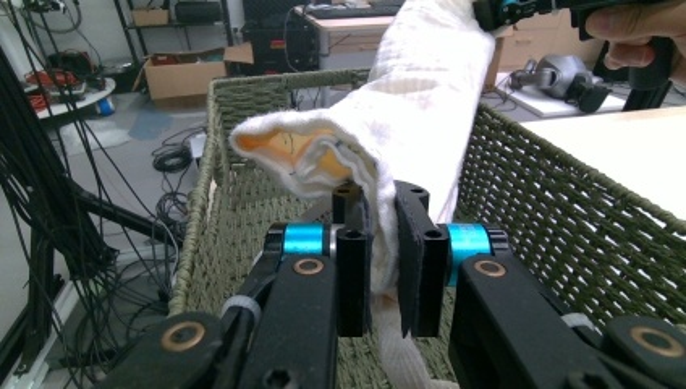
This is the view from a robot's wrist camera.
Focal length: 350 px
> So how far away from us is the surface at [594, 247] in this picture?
around 231 millimetres
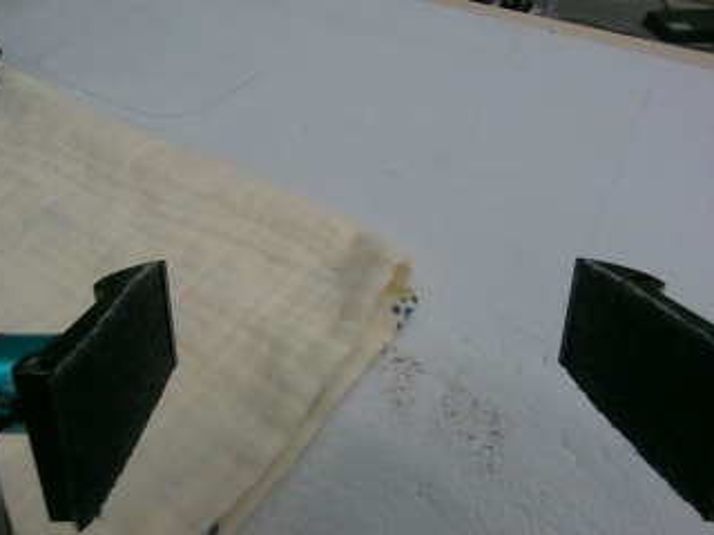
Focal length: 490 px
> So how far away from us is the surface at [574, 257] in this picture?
around 203 millimetres
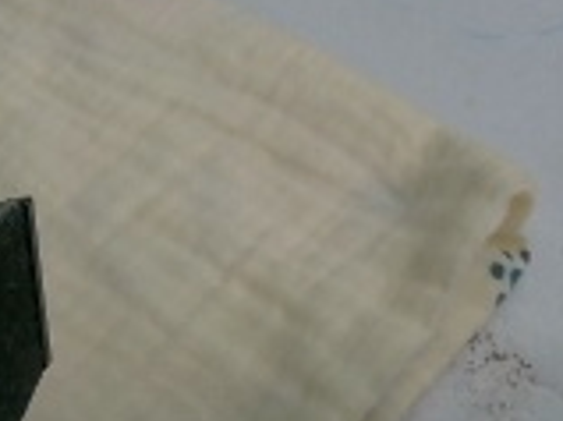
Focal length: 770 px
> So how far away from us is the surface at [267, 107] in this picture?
around 194 millimetres
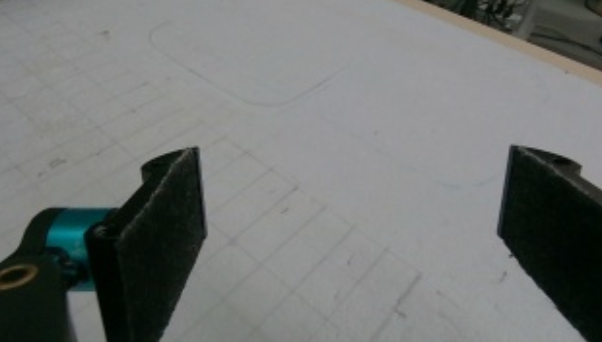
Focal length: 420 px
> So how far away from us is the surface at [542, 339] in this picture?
around 183 millimetres
